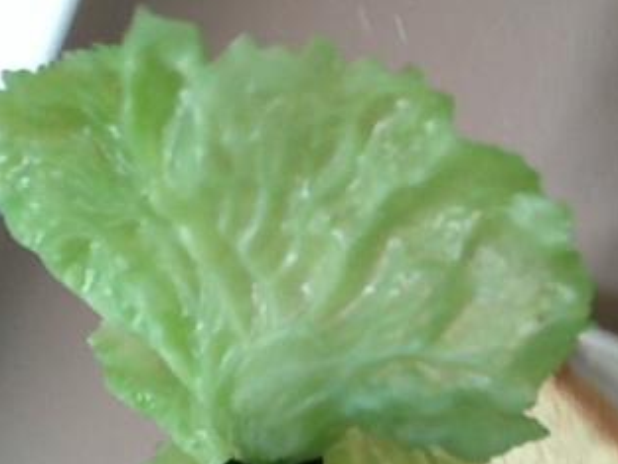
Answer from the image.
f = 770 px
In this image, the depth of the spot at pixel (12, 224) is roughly 0.140 metres.
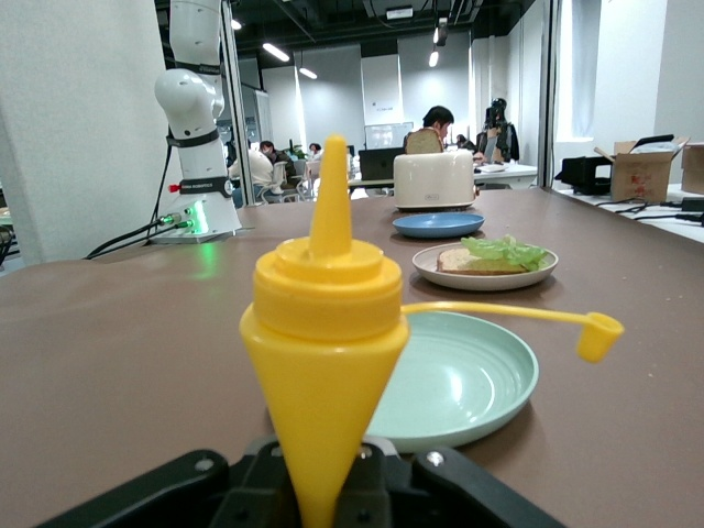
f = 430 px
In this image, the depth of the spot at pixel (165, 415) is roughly 0.322 metres.
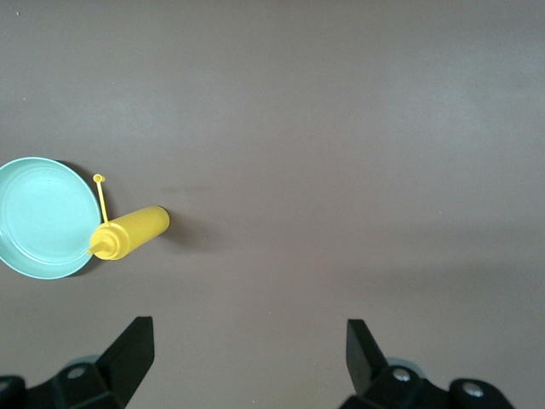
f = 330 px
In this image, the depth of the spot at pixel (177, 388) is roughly 0.576 metres.
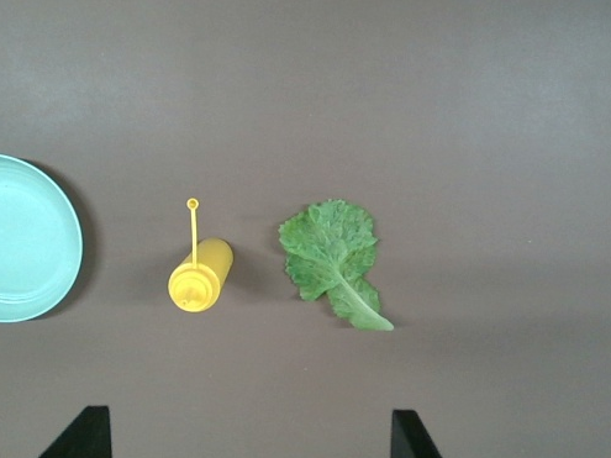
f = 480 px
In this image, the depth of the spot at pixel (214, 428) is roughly 0.602 metres.
